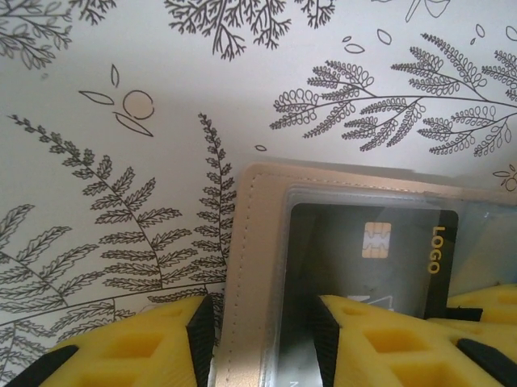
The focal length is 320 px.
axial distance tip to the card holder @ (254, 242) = 0.6cm
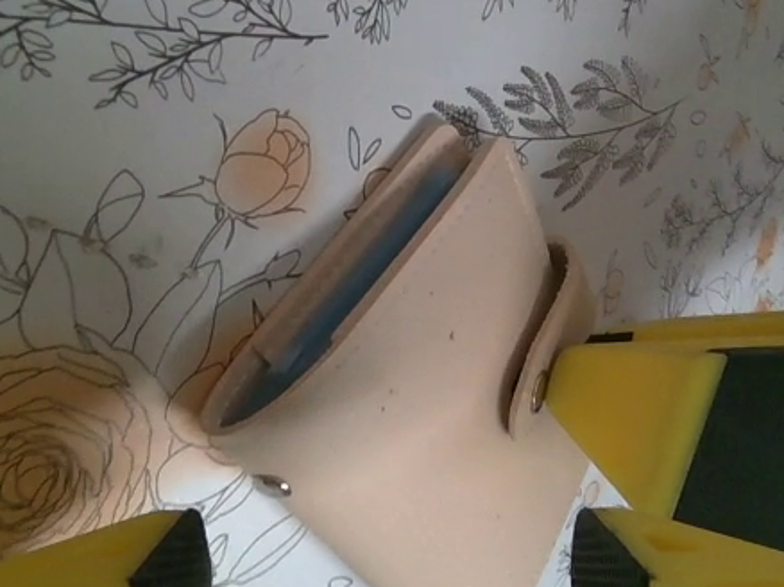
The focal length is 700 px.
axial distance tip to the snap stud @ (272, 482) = 2.1cm
